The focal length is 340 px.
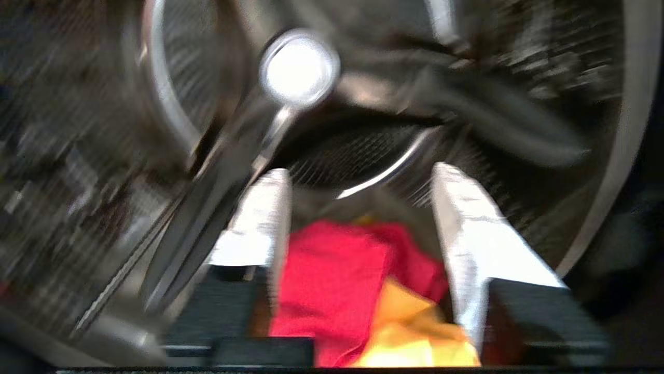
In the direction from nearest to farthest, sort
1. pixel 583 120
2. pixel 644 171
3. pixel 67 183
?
pixel 644 171 → pixel 583 120 → pixel 67 183

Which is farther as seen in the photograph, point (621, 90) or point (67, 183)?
point (67, 183)

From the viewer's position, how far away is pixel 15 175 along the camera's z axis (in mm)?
269

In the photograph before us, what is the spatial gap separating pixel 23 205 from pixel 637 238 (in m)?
0.418

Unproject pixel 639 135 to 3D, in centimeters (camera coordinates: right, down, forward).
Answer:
(15.6, -2.6, 16.7)

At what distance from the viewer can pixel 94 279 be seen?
1.012 feet

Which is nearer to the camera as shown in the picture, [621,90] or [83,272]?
[621,90]

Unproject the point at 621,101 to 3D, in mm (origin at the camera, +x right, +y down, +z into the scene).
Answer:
(160, -48, 183)

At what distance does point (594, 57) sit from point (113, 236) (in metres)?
0.443

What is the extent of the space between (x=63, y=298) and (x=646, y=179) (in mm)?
402

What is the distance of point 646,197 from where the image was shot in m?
0.160

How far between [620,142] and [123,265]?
42.8cm

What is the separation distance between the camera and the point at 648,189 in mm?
160

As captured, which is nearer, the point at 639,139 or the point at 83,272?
the point at 639,139

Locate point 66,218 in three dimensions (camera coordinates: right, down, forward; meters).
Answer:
(-0.247, 0.029, 0.305)

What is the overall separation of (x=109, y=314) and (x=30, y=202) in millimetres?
116

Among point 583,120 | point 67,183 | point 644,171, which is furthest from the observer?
point 67,183

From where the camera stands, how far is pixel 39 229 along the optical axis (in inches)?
10.92

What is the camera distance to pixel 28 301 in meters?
0.245

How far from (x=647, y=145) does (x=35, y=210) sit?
424 millimetres

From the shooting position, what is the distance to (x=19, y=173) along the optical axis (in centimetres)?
27.2

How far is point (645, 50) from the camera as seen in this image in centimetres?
16.3

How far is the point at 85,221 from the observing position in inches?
12.72
